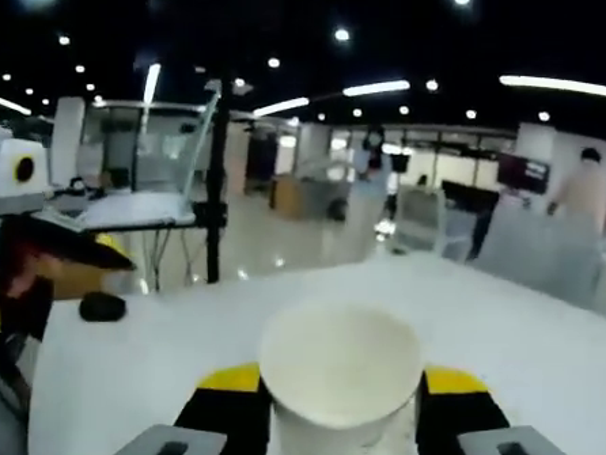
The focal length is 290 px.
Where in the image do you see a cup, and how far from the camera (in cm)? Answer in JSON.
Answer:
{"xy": [340, 379], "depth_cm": 9.0}

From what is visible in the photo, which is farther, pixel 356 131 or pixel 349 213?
pixel 356 131

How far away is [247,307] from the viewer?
52.7cm

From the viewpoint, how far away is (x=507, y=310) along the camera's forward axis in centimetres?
57.3

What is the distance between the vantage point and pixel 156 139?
5584mm

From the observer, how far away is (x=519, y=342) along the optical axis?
0.423m

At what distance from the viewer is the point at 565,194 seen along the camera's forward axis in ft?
4.971

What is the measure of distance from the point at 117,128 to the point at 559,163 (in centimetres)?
858.4

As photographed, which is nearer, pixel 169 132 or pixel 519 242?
pixel 519 242

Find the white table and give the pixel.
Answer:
(597,385)

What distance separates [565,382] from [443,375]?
47.3 centimetres

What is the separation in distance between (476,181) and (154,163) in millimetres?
6752

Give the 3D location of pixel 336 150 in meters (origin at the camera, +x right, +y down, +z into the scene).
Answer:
(0.730, -1.764, 6.367)

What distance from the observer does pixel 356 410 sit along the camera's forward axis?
0.079m

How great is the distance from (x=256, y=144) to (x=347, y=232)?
3.800m

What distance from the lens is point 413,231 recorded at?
2.084 m

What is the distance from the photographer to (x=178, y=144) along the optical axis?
19.070 ft

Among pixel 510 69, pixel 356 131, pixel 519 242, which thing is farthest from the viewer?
pixel 356 131

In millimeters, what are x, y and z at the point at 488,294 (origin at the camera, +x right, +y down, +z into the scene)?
(523, 189, 683)
